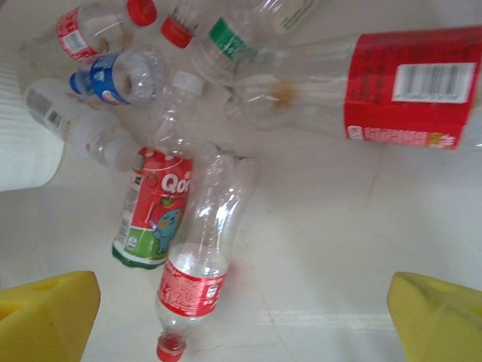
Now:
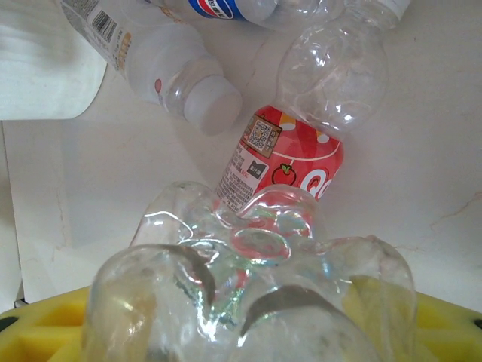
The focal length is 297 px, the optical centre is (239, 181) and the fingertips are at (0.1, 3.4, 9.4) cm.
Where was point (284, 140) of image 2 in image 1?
[148, 161]
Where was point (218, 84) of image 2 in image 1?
[122, 141]
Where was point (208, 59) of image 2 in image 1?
[117, 128]
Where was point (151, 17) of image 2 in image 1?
[81, 110]
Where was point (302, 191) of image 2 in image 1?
[162, 188]
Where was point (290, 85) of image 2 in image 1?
[151, 134]
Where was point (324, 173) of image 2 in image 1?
[175, 175]
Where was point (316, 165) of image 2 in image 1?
[167, 171]
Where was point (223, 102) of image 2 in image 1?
[126, 150]
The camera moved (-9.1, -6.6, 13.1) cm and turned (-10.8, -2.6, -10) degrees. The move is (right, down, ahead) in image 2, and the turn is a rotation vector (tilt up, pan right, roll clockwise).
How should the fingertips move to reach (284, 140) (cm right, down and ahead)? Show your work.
Same point in image 1: (148, 161)
Lens distortion: small
Without the rotation = (148, 161) rotated by (10.8, 2.6, 10) degrees = (169, 89)
Disparity in x = 169 − 284 = -115 px
Pixels from centre = 169 − 239 = -70 px
Depth = (focal length × move right − pixels from centre × move ahead) ÷ disparity = (297 × (-9.1) − (-70) × 13.1) ÷ (-115) = (-2702.7 − (-917)) ÷ (-115) = -1785.7 ÷ (-115) = 15.5 cm
Right of the camera = (x − centre x) × depth ÷ focal length = (284 − 239) × 15.5 ÷ 297 = 2.3 cm
Down from the camera = (y − centre y) × depth ÷ focal length = (140 − 181) × 15.5 ÷ 297 = -2.1 cm
Offset = (right, down, depth) − fingertips = (2.3, -2.1, 15.5) − (0.1, 3.4, 9.4) = (2.2, -5.5, 6.1) cm
Is that point where the fingertips would close? no
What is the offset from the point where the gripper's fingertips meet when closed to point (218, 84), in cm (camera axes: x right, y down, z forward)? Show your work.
Same point in image 1: (122, 141)
Lens distortion: small
Without the rotation = (122, 141) rotated by (10.8, 2.6, 10) degrees = (146, 64)
Disparity in x = 146 − 218 = -72 px
Pixels from centre = 146 − 239 = -93 px
Depth = (focal length × move right − pixels from centre × move ahead) ÷ disparity = (297 × (-9.1) − (-93) × 13.1) ÷ (-72) = (-2702.7 − (-1218.3)) ÷ (-72) = -1484.4 ÷ (-72) = 20.6 cm
Right of the camera = (x − centre x) × depth ÷ focal length = (218 − 239) × 20.6 ÷ 297 = -1.5 cm
Down from the camera = (y − centre y) × depth ÷ focal length = (84 − 181) × 20.6 ÷ 297 = -6.7 cm
Offset = (right, down, depth) − fingertips = (-1.5, -6.7, 20.6) − (0.1, 3.4, 9.4) = (-1.6, -10.1, 11.2) cm
Is that point where the fingertips would close? no
